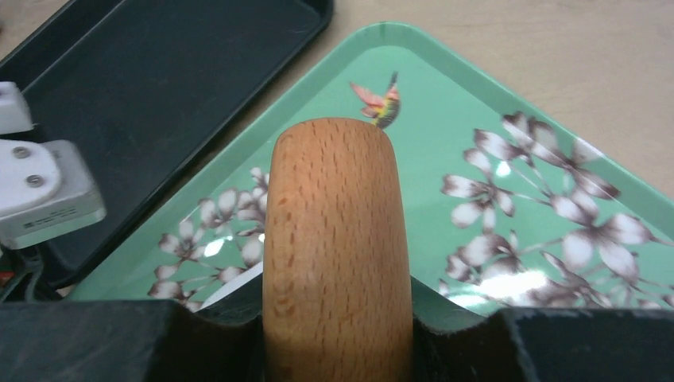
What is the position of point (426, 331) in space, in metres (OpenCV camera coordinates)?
(0.016, 0.026, 0.067)

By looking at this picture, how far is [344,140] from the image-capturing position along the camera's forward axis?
0.296ft

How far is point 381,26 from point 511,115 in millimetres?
127

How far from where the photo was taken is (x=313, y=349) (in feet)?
0.232

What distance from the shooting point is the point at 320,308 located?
0.072 m

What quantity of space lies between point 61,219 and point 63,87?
0.267 meters

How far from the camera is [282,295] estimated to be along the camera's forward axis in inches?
2.96

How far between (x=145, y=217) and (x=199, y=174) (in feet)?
0.195

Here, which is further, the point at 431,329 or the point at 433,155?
the point at 433,155

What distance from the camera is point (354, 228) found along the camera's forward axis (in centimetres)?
8.0

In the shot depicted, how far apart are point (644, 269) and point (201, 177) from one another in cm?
31.5

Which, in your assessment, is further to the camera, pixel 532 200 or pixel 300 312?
pixel 532 200

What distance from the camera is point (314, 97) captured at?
0.954ft

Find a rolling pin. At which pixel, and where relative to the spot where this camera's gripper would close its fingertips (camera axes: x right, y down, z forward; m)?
(338, 239), offset (0.001, -0.016, -0.070)

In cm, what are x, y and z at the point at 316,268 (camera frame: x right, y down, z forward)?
(-0.6, 1.6, 7.5)

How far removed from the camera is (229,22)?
0.334m

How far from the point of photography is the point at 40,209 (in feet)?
0.493

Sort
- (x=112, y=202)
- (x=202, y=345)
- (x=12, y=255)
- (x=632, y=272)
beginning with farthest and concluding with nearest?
1. (x=112, y=202)
2. (x=632, y=272)
3. (x=12, y=255)
4. (x=202, y=345)
